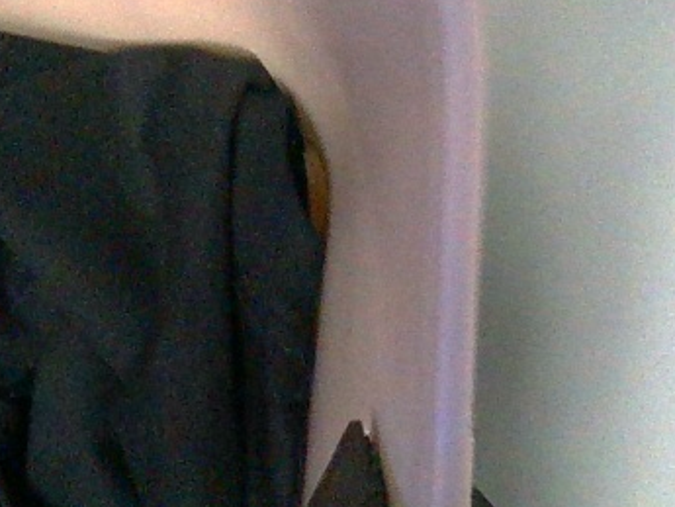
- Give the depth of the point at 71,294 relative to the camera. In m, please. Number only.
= 0.192
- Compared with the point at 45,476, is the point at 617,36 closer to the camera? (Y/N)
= N
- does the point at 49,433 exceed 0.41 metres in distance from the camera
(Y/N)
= N
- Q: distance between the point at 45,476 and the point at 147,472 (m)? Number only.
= 0.034
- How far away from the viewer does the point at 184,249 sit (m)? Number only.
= 0.189
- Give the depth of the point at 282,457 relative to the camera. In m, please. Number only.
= 0.182
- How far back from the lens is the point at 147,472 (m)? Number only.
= 0.189
